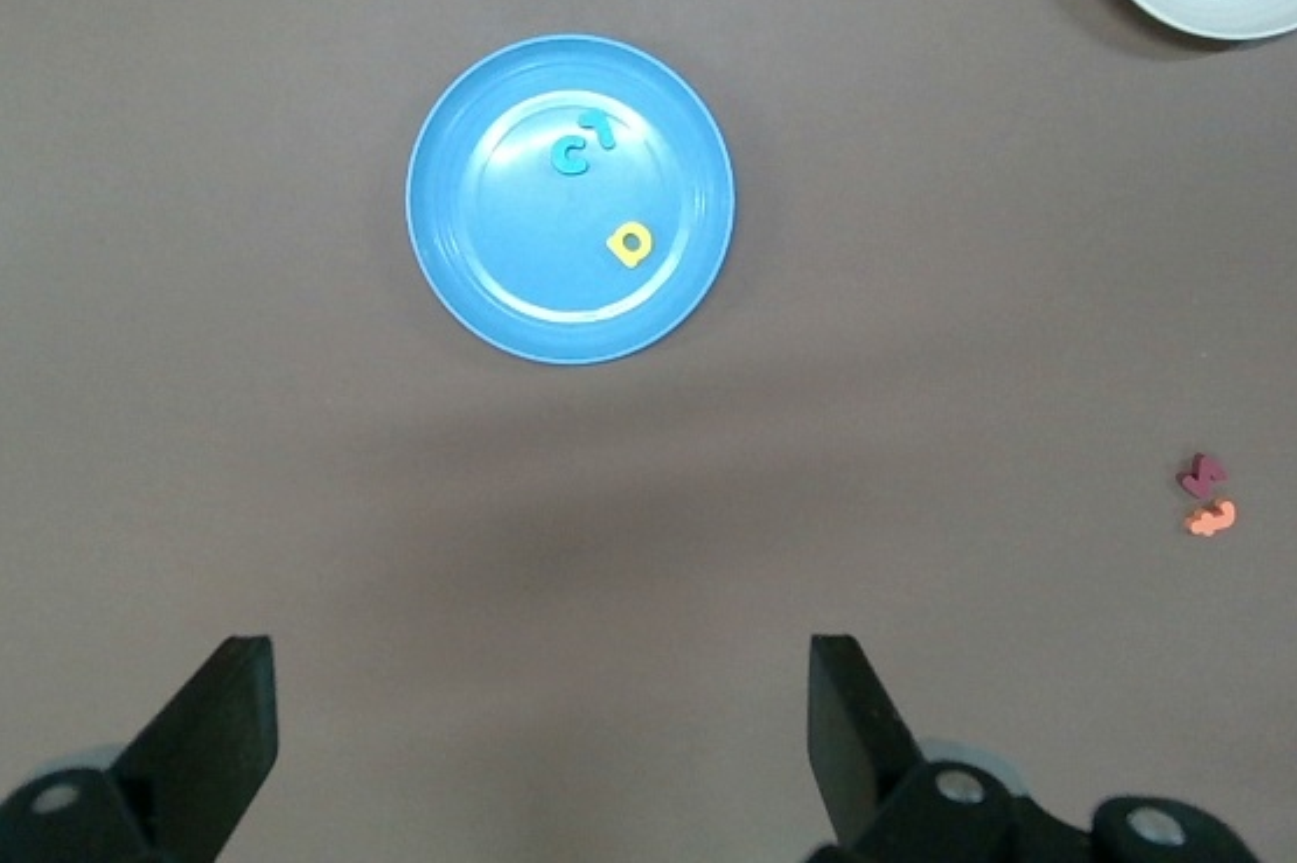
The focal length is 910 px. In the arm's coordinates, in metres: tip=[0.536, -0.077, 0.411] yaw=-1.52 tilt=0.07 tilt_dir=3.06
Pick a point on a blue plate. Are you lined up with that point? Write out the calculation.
Blue plate: at (528, 269)
Where the gripper would land: (592, 308)
Gap right in the image ≈ -0.040 m
Gap up in the image ≈ 0.025 m
Image right, in the arm's axes = (cos(yaw), sin(yaw)) = (cos(-1.52), sin(-1.52)) = (0.051, -0.999)
Image up, in the arm's axes = (-sin(yaw), cos(yaw)) = (0.999, 0.051)
Move = gap right * image right + gap up * image up = -0.040 * (0.051, -0.999) + 0.025 * (0.999, 0.051) = (0.023, 0.041) m
New position = tip + move = (0.536, -0.077) + (0.023, 0.041) = (0.559, -0.036) m
Length of the move = sqrt(0.023^2 + 0.041^2) = 0.047 m
Lined up (within 0.02 m)? 0.047 >= 0.02, so no
